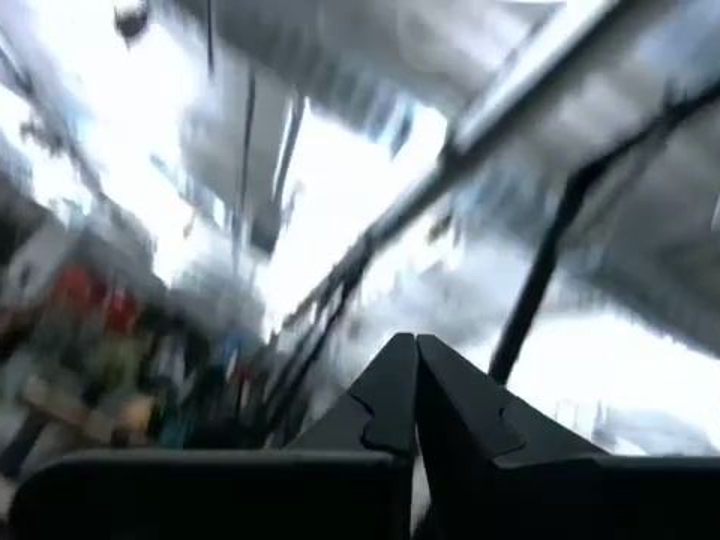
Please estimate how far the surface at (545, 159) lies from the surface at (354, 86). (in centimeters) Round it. 90
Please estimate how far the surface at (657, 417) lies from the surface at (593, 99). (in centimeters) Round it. 210
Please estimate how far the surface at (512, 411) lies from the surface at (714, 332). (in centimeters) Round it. 280
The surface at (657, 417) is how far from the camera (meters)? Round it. 2.83
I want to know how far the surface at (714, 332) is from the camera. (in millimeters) 2276
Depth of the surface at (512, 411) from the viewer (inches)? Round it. 3
